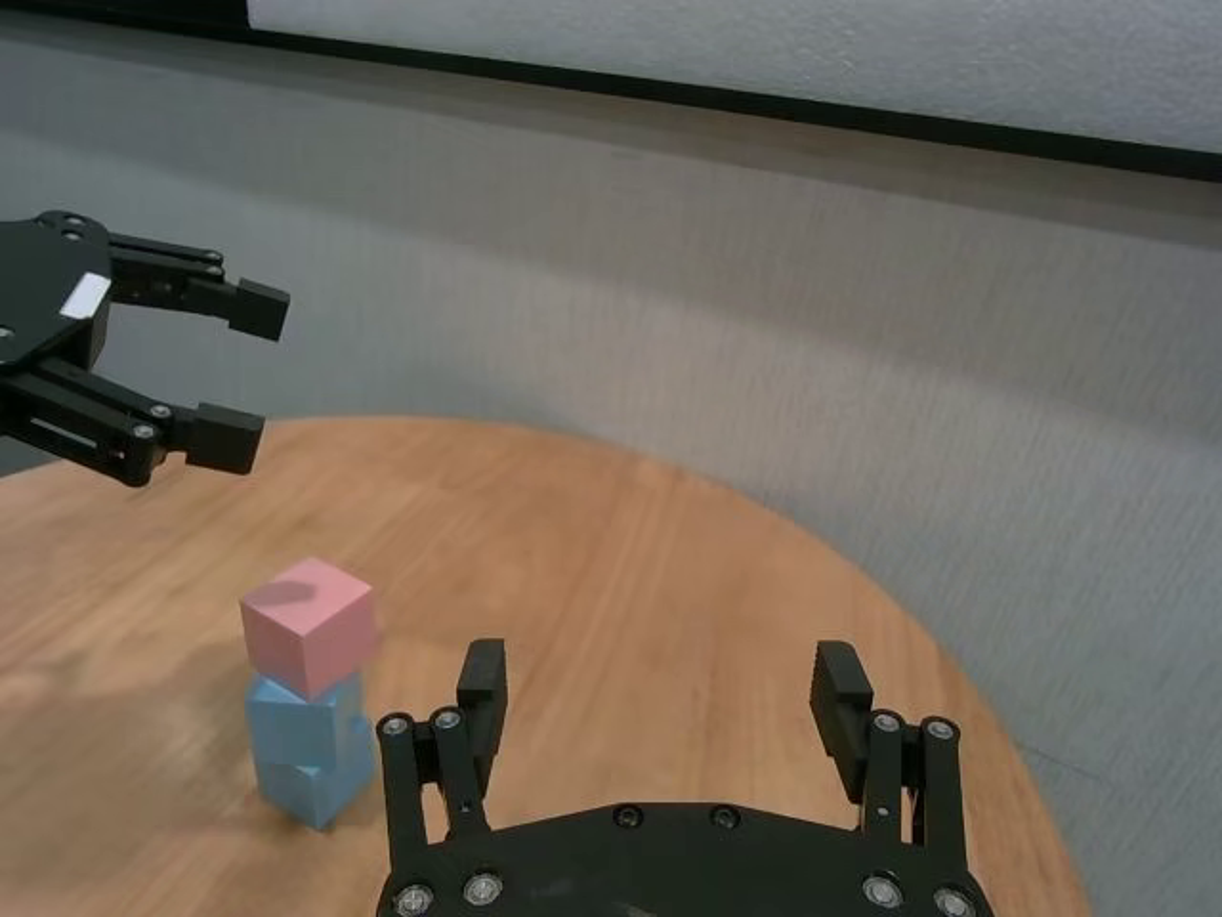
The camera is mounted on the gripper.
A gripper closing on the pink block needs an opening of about 45 millimetres.
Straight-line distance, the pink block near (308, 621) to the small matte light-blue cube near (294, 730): 47 millimetres.
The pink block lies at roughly 234 millimetres from the camera.
